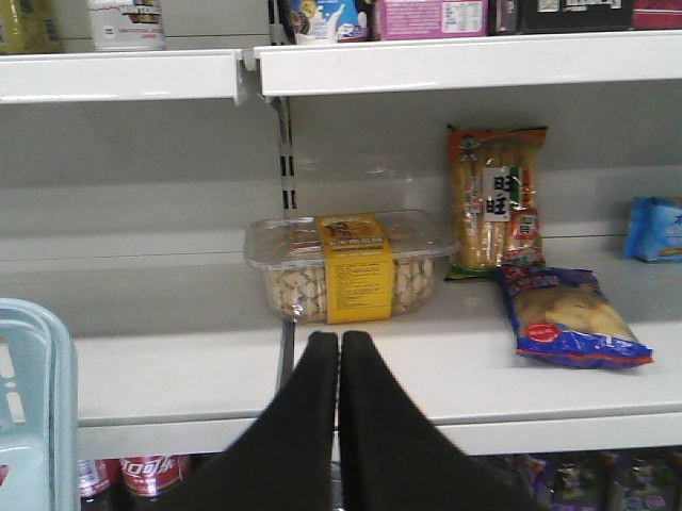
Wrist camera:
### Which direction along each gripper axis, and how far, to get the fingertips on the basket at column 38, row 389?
0.169 m to the left, then 0.115 m down, then 0.148 m forward.

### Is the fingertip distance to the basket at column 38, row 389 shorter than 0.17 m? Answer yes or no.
No.

